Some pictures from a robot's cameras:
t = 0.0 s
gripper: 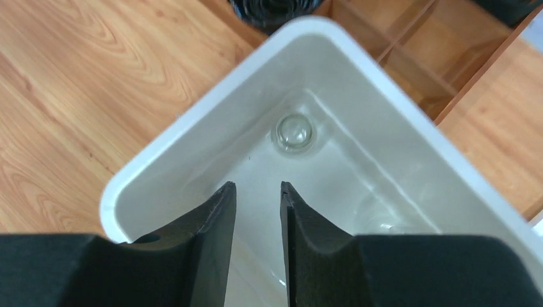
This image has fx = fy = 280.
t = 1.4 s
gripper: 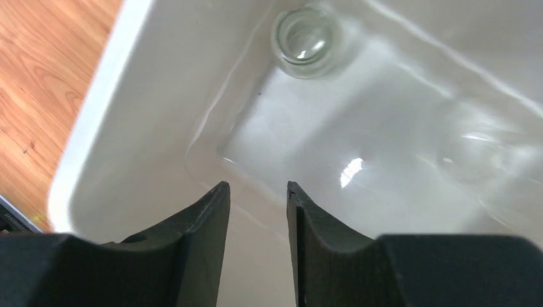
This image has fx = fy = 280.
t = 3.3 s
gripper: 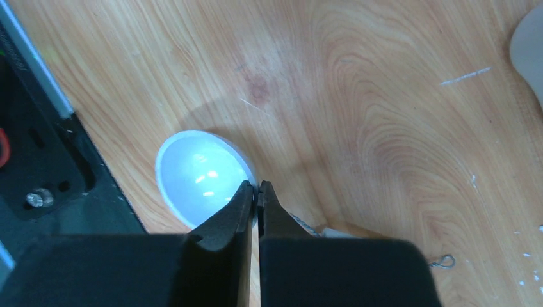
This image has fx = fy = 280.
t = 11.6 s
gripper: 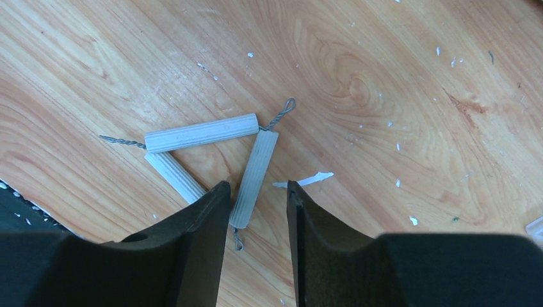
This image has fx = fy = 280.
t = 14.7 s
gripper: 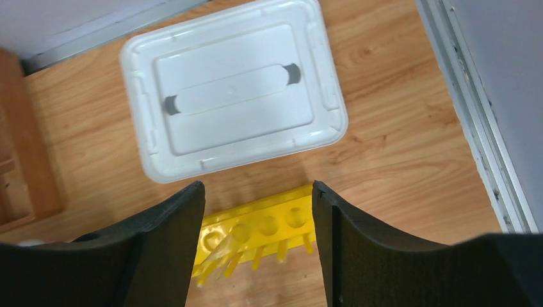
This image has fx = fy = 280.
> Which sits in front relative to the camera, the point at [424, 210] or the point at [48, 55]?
The point at [424, 210]
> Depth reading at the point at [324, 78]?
About 15.0 in
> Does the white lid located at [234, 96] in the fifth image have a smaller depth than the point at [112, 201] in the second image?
No
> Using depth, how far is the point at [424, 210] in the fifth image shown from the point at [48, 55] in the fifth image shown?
About 24.1 in
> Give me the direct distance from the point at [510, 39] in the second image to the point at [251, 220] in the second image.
About 10.0 in
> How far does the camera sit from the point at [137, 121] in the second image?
About 5.4 in
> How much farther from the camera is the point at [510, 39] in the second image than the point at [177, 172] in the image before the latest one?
1.9 in
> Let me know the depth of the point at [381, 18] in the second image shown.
About 8.4 in
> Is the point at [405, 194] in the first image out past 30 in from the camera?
No
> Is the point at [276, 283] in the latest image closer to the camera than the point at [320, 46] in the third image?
No
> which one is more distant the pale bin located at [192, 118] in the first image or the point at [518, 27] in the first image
The point at [518, 27] in the first image
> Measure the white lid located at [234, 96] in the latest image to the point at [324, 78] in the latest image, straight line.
About 5.1 in
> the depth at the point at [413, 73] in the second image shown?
About 8.5 in
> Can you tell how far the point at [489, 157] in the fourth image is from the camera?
About 6.2 in
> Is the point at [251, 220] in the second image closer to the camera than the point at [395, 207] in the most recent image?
Yes
